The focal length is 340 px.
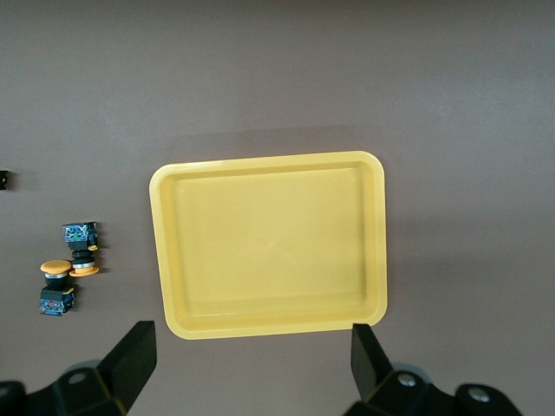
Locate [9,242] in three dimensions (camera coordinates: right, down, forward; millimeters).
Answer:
(-419, 51, 515)

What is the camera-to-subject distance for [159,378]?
0.545 m

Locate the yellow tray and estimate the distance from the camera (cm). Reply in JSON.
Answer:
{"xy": [269, 247], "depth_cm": 51.4}

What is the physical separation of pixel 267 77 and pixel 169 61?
0.143 meters

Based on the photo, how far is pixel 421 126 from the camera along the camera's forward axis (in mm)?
491

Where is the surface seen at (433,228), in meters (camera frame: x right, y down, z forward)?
(0.235, 0.029, 0.512)

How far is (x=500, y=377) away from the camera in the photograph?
1.788ft

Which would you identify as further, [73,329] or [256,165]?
[73,329]

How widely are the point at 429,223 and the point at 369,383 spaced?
44.1cm

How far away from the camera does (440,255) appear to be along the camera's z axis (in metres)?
0.517

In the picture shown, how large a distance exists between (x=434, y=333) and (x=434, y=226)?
0.175 m

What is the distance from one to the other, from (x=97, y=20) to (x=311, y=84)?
0.318 metres

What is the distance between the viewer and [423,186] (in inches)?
19.81

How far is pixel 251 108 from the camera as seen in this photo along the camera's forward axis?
48.8 centimetres

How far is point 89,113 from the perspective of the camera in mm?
488

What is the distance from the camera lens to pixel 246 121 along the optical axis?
49.0 cm

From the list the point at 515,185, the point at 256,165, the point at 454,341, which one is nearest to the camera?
the point at 256,165

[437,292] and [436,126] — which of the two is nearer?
[436,126]
